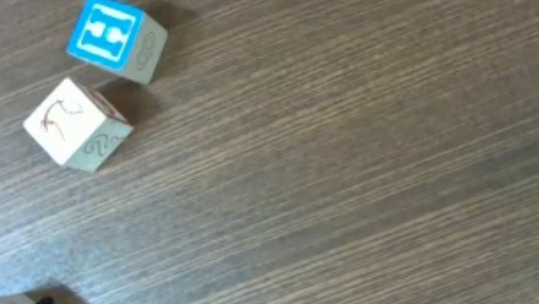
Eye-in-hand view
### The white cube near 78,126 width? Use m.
approx. 0.037 meters

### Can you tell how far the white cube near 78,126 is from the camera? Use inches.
approx. 10.2 inches

